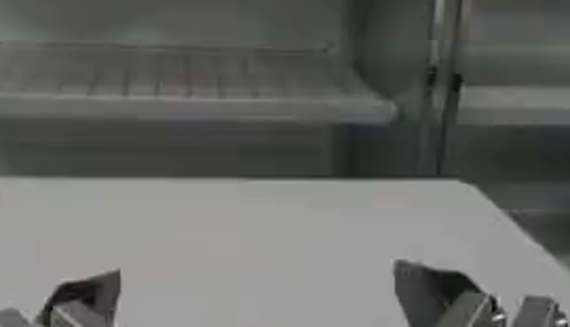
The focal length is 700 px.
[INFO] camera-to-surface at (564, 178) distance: 1736 mm
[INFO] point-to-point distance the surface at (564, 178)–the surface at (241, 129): 799 mm
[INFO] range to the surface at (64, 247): 535 mm
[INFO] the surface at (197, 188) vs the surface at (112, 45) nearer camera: The surface at (197, 188)
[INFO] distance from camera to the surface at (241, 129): 1580 mm
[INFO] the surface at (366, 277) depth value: 528 mm
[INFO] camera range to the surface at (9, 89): 1192 mm
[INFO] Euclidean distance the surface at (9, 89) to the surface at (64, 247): 752 mm
